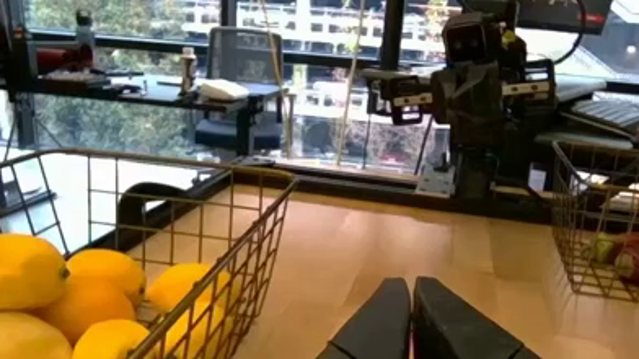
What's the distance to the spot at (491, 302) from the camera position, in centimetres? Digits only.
48.7
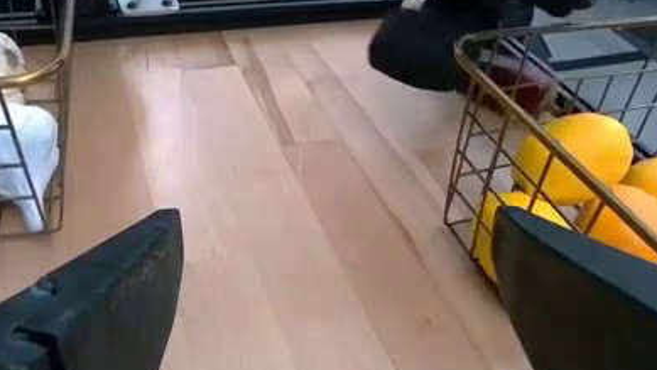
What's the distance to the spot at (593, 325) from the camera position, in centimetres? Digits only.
8.1
